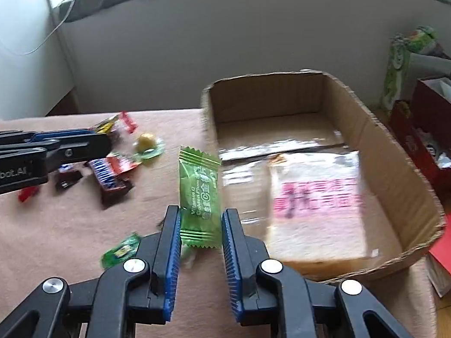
Question: Okay, so there's the green candy packet. Is the wrapped bread slice farther from the camera than that, or closer?
Answer: Farther.

Question: The cardboard box at <409, 173> is the destination. Which way should the wrapped bread slice be pushed: left or right?
Answer: Right.

Question: Across the image, toward the green candy packet, which way does the wrapped bread slice need to go? Left or right?
Answer: Left.

Question: Is the green candy packet narrower than a width of 9 millimetres? True or false?
Answer: False.

